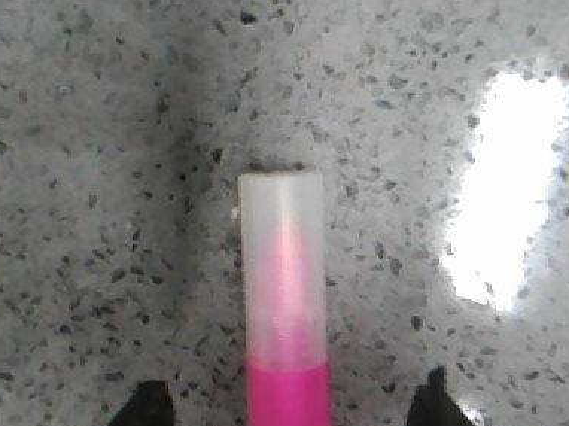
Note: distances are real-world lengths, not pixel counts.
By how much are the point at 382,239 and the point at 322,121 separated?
0.99 inches

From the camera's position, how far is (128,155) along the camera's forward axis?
0.142m

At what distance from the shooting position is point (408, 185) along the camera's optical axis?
0.139 metres

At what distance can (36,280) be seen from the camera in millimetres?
145

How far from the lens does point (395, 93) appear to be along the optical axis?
137mm

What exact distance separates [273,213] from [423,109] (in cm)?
3.5

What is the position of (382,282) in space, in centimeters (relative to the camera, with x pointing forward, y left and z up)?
(14.1, -1.9, -1.3)

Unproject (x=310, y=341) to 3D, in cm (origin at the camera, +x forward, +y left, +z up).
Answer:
(13.1, -0.5, -2.3)

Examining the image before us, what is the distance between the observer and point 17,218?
0.144 meters

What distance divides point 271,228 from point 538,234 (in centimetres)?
5.0

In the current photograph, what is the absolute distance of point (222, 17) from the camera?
138 mm

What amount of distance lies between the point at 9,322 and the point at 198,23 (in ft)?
0.227

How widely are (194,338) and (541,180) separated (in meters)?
0.073

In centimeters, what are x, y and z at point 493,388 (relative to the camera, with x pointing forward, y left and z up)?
(14.1, -4.0, -3.4)

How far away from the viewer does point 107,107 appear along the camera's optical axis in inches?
5.55

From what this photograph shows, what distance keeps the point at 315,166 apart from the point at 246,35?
0.028 m

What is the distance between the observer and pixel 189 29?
0.139 metres

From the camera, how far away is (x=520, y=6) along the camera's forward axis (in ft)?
0.441
